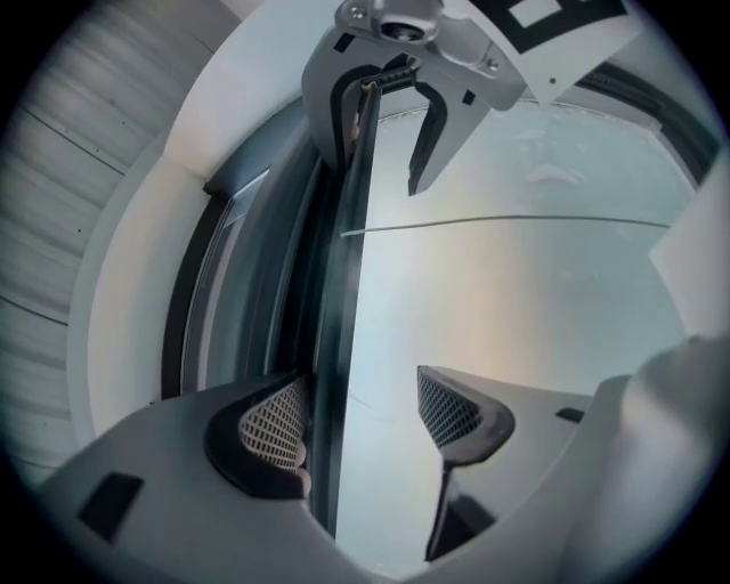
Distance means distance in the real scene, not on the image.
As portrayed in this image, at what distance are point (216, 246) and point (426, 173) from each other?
77.0cm

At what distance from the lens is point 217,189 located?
522 mm

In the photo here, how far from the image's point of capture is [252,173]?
18.41 inches

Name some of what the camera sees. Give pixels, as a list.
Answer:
- bar [342,342]

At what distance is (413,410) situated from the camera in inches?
5.12

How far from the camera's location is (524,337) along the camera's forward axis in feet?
0.365

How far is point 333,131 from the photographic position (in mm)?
91

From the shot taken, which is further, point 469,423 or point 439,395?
point 439,395

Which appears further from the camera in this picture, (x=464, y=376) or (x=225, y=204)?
(x=225, y=204)

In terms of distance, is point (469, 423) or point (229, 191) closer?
point (469, 423)

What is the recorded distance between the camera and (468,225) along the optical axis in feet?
0.518

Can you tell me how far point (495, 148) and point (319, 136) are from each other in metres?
0.237

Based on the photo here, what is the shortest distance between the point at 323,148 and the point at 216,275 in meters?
0.652

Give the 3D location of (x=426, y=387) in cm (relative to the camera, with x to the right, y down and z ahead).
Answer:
(3.4, 5.5, 8.6)

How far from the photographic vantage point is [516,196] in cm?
14.0

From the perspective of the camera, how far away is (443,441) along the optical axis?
0.064 metres

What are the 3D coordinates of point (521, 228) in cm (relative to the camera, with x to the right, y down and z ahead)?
(15.6, -6.1, 13.2)

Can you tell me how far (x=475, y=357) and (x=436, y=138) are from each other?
0.557 ft
